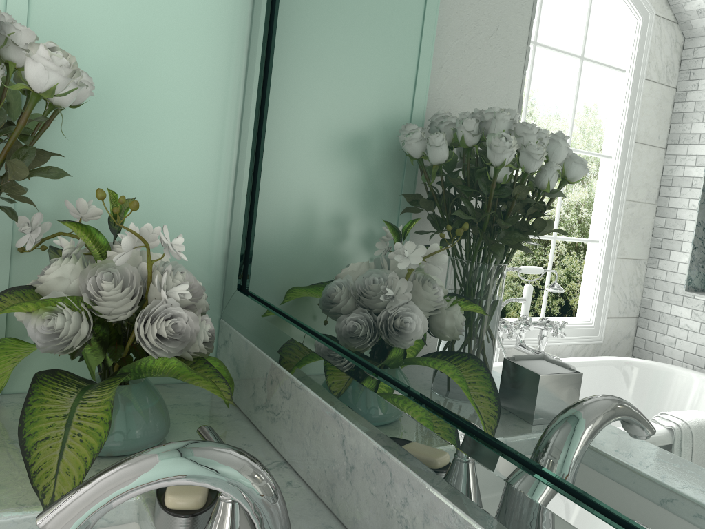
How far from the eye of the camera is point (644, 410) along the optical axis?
0.45 m

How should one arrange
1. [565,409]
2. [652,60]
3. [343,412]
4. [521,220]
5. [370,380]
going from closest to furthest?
[652,60], [565,409], [521,220], [370,380], [343,412]

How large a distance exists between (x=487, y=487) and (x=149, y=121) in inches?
34.6

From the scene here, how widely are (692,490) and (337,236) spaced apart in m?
0.55

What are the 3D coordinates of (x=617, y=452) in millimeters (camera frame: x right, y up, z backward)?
(205, -165, -471)

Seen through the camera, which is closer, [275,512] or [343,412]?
[275,512]

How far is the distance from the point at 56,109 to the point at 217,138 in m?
0.32

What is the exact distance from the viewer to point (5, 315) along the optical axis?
1053 mm

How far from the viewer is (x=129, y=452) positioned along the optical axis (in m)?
0.90

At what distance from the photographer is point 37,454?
2.39ft

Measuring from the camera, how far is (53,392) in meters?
0.79

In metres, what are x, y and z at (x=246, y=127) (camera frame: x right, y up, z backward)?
(-0.21, 0.22, -1.18)

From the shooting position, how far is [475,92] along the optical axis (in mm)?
637

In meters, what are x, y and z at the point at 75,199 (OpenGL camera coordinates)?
(-0.49, 0.07, -1.09)

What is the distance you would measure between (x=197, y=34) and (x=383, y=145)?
57 centimetres

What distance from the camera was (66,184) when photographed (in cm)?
108

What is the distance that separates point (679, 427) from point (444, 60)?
437 millimetres

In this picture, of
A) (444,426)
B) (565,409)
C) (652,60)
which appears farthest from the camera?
(444,426)

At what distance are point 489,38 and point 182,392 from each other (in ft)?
2.91

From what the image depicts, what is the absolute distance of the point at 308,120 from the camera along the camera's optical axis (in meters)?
0.98

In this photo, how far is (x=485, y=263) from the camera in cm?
61

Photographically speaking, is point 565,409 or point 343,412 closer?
point 565,409

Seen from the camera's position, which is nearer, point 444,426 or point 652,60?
point 652,60
